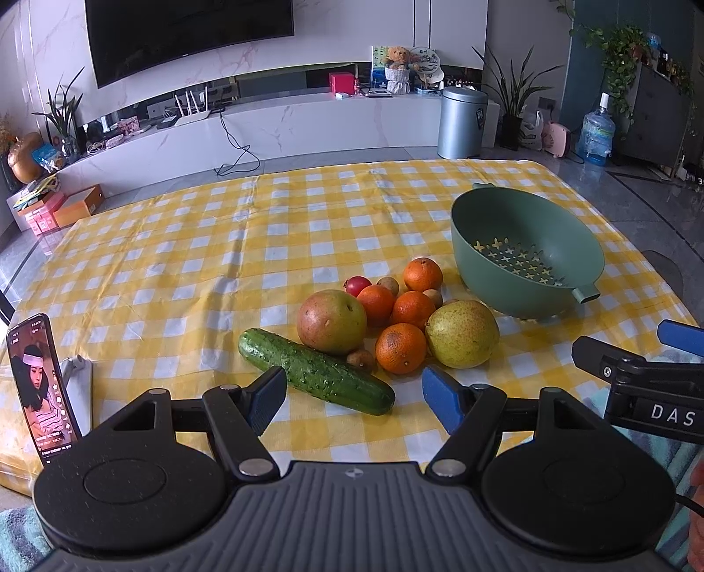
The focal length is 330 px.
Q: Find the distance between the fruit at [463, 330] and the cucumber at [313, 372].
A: Best guess: 13.0 cm.
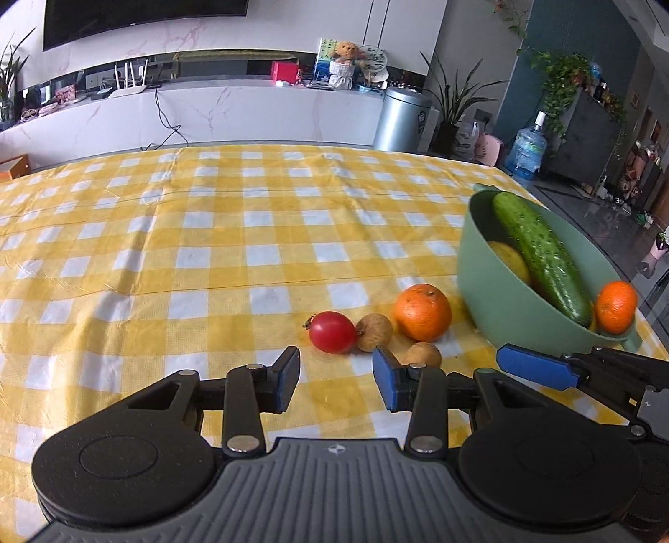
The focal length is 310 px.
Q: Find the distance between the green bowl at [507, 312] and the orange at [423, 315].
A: Best guess: 6.1 cm.
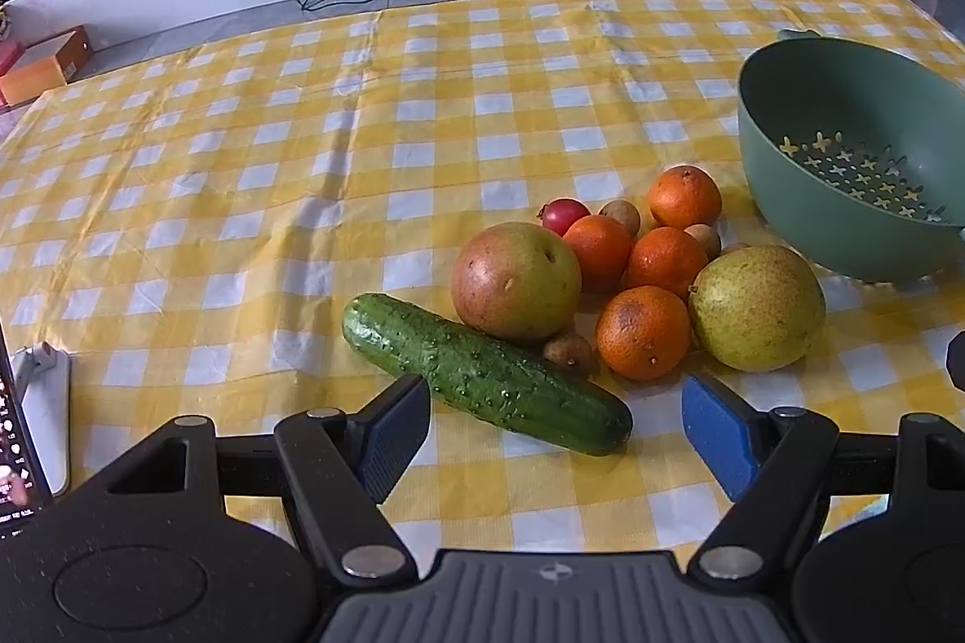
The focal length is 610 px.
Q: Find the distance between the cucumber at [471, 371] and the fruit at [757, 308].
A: Best guess: 13.3 cm.
